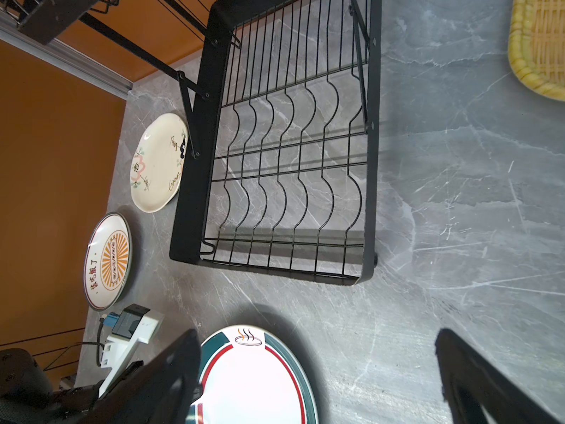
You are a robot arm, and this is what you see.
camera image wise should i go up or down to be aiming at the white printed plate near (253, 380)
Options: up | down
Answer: down
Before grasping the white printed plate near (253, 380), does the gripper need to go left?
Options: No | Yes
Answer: Yes
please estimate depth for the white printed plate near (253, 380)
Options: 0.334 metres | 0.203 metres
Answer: 0.334 metres
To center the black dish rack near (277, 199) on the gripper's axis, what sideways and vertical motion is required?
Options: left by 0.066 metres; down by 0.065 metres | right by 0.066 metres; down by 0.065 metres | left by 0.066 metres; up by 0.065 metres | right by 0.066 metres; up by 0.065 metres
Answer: left by 0.066 metres; down by 0.065 metres
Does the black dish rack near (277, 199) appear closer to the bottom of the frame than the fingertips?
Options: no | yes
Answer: no
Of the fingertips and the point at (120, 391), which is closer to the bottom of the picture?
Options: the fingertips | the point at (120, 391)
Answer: the point at (120, 391)
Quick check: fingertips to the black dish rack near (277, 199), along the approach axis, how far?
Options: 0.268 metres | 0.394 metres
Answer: 0.268 metres
